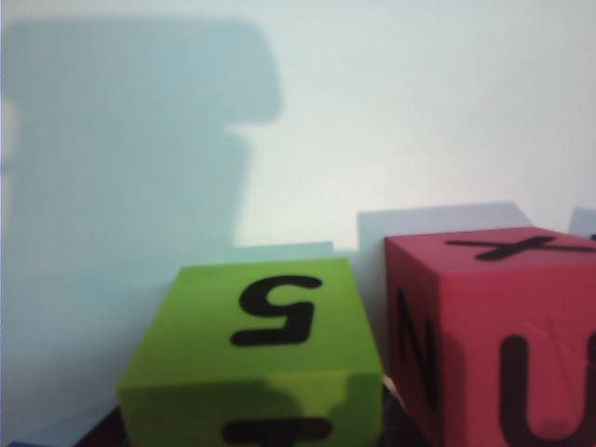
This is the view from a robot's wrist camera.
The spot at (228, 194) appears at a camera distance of 13.6 cm.
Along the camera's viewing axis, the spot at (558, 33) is 13.4 cm out.
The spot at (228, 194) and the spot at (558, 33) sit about 11.7 cm from each other.
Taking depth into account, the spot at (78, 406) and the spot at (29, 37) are 11.9 cm apart.
